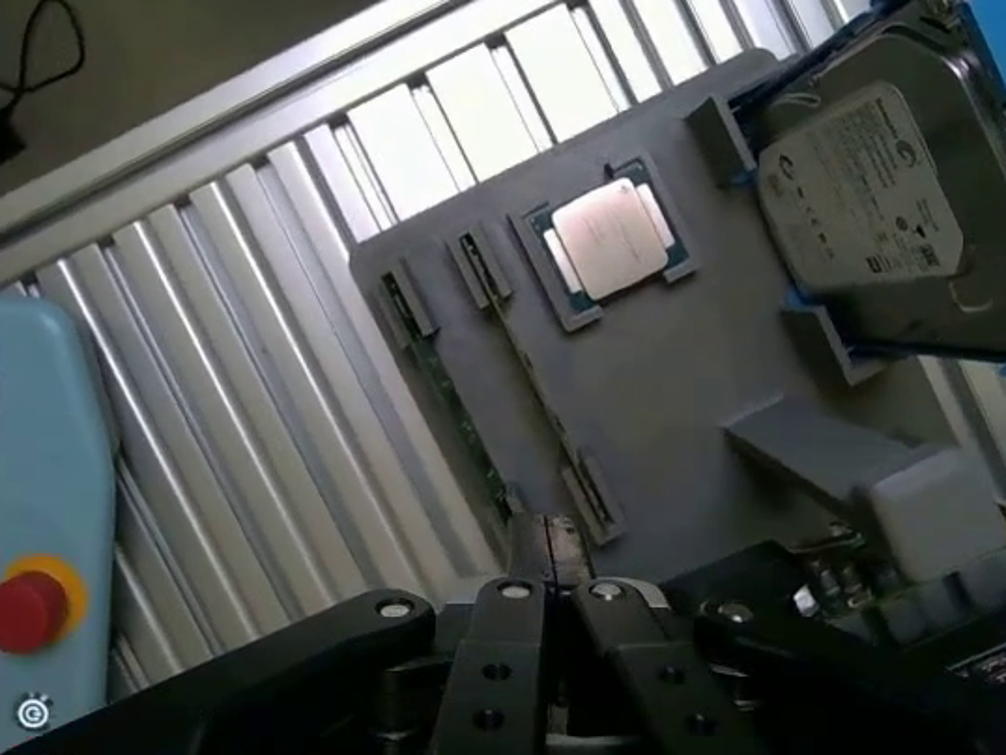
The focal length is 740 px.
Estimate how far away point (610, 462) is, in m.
0.33
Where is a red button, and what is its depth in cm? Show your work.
Position in the image: (25, 608)
Endpoints: (22, 574), (22, 653)
Size in pixels = 653 - 574 = 79 px
Real size ≈ 3.0 cm
Distance from the camera = focal length · real size / size in pixels = 740 · 3.0 / 79 = 28.1 cm
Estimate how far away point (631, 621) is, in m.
0.10
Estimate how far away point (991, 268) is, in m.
0.20
